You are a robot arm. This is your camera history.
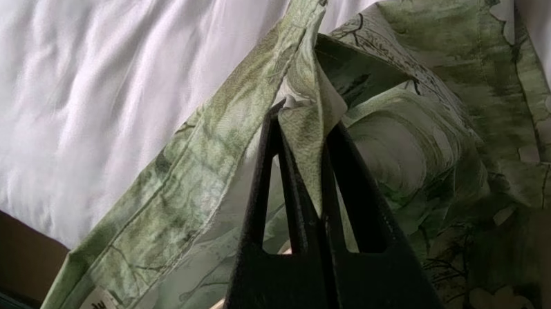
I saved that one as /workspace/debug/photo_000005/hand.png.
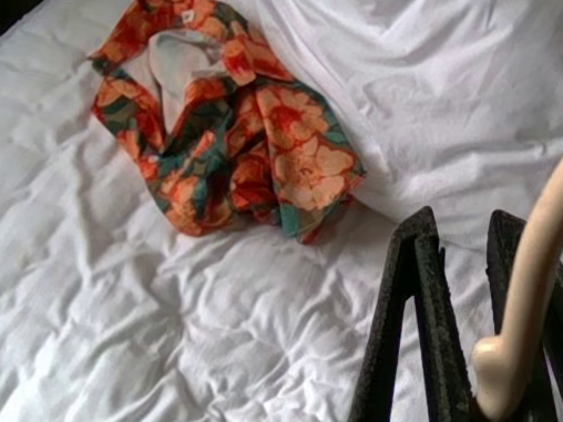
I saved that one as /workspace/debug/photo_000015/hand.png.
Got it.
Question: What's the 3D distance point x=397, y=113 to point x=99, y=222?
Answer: 374 mm

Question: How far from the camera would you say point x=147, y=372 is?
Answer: 768 mm

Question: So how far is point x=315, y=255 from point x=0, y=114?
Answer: 448 mm

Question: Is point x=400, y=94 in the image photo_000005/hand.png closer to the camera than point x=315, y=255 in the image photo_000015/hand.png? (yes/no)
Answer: yes

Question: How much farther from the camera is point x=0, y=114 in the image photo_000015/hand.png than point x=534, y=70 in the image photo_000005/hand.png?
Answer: 692 mm

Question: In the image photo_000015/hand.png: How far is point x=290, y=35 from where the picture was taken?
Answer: 942 mm

